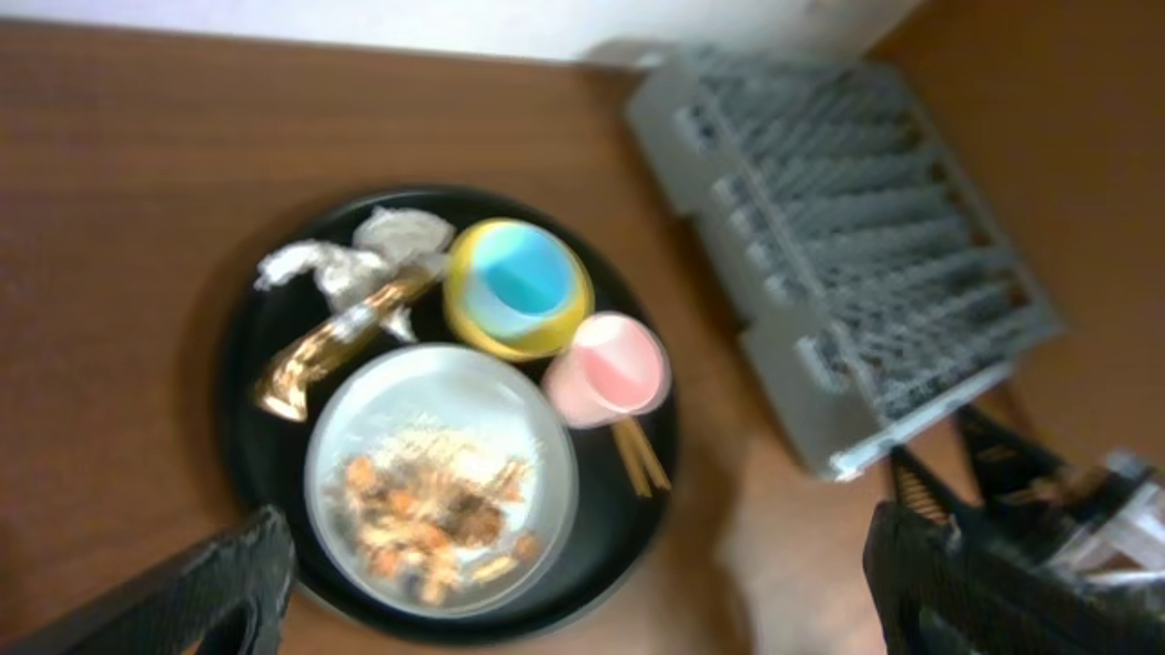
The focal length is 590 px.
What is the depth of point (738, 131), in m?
0.698
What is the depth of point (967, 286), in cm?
75.1
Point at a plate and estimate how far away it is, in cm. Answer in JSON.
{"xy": [426, 390], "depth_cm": 44.0}
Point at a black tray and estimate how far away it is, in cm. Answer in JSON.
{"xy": [281, 312], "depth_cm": 42.1}
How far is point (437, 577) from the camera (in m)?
0.386
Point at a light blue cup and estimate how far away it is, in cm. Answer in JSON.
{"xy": [519, 284], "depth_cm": 44.3}
